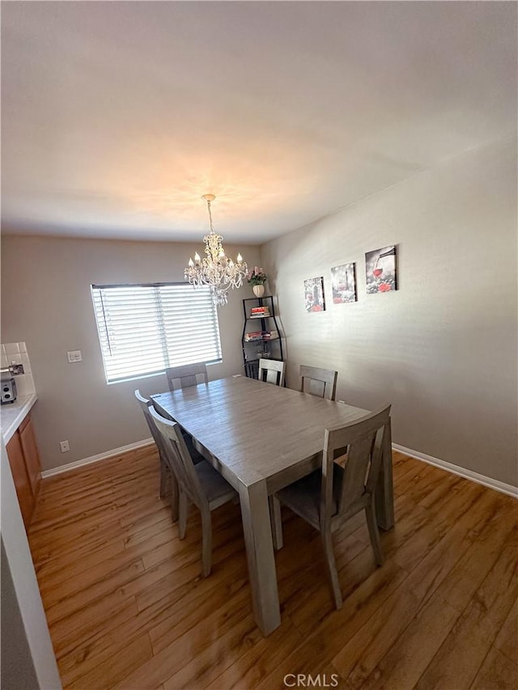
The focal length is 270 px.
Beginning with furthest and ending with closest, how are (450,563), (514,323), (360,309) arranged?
(360,309) → (514,323) → (450,563)

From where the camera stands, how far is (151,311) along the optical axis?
3.39m

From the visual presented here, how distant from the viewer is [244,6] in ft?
2.79

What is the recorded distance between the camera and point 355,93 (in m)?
1.27

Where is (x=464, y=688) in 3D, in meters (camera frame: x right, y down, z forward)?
(0.78, 1.31, 1.03)

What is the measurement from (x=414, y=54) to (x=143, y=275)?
118 inches

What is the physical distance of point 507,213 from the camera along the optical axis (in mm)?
1800

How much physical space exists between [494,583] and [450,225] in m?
2.25

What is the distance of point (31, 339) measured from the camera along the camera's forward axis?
107 inches

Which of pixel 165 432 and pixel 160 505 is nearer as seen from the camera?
pixel 165 432

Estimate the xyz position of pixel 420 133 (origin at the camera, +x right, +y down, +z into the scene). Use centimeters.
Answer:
(98, -129, 165)

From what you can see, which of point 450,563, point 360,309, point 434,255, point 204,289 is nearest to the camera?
point 450,563

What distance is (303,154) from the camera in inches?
68.1

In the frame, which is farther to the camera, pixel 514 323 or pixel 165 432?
pixel 514 323

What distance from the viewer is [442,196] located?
81.8 inches

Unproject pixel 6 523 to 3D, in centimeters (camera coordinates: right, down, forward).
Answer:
(-66, 47, 71)

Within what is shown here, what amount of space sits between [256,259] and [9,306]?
9.70 feet

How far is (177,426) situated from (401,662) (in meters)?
1.38

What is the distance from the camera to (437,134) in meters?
1.68

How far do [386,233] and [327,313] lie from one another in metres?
1.03

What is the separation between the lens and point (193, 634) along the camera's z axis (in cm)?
129

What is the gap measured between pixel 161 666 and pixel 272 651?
487 mm

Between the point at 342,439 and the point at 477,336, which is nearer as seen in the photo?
the point at 342,439
